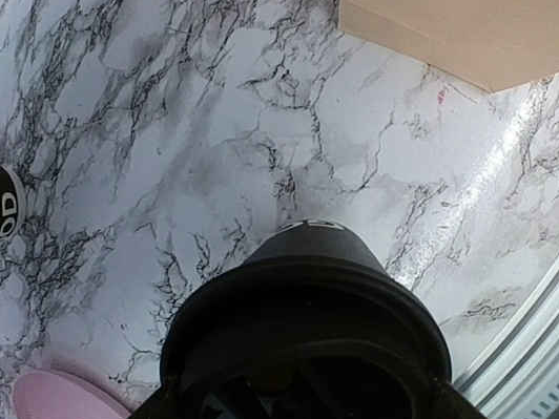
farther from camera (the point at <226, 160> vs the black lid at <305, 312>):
The point at <226, 160>.
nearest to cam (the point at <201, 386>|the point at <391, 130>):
The point at <201, 386>.
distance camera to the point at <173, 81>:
225 mm.
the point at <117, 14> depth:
223 mm.
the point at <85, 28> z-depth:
228 mm.
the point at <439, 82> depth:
200 mm.
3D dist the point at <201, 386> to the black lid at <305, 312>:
30 mm.
